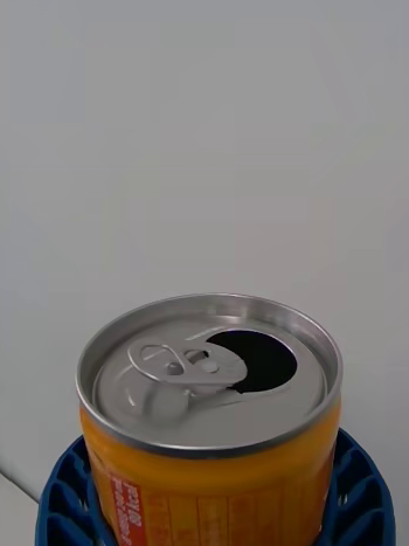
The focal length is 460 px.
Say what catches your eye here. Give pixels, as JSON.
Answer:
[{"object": "small orange aluminium can", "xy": [212, 448]}]

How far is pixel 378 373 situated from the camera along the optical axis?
0.210 meters

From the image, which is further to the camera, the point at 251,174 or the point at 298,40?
the point at 251,174

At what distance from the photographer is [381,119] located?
0.168 m

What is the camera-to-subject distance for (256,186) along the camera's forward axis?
0.698 ft

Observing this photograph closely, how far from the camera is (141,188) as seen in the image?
10.19 inches

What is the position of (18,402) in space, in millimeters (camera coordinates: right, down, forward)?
(-203, 141, 499)

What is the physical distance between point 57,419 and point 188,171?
1.063ft

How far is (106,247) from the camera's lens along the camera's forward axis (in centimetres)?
29.9

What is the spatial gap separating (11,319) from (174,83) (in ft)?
0.985

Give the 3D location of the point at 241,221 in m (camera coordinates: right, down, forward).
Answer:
(0.018, -0.025, 0.226)

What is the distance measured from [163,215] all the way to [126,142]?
0.146ft

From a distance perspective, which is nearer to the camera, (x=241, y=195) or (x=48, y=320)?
(x=241, y=195)

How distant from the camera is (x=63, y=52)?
0.256 metres

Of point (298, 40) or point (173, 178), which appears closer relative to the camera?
point (298, 40)

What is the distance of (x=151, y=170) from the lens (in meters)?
0.249

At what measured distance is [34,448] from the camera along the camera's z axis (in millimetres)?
524
